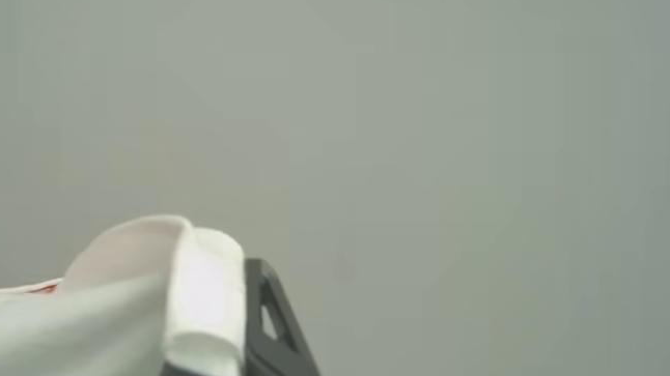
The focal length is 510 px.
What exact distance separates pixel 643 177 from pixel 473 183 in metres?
0.12

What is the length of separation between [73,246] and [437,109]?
0.34 metres

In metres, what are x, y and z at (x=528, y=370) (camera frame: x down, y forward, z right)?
(0.160, 0.475, 0.165)

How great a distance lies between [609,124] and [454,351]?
0.713 ft

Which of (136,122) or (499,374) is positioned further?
(499,374)

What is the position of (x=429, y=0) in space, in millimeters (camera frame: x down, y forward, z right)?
(-137, 406, 67)

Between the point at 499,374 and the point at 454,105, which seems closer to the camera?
the point at 454,105

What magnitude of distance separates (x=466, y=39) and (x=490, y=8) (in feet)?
0.08

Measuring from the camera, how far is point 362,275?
453 millimetres

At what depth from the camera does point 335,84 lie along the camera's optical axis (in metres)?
0.42

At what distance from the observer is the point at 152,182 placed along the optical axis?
0.43 metres

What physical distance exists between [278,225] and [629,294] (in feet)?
0.95

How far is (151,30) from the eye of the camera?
399mm

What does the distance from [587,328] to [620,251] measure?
0.231 ft

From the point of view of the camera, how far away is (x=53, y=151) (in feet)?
1.37

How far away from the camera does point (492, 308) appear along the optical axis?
0.46m

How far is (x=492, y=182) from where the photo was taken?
1.457 feet

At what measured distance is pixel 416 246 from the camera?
0.45m

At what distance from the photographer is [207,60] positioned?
40.8 centimetres

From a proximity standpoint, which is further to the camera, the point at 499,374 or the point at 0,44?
the point at 499,374

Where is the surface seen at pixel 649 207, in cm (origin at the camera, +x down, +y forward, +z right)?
(1.7, 45.2, 24.1)
